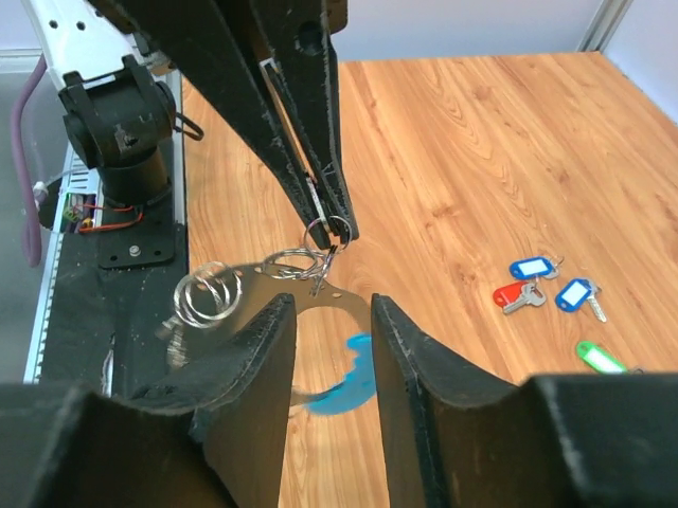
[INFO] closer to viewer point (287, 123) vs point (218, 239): Point (287, 123).
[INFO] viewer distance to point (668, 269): 49.8 cm.
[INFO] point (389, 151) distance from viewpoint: 57.8 cm.
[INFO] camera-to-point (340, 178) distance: 15.7 cm.
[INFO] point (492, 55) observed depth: 74.8 cm.
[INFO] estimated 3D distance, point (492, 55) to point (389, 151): 32.3 cm.
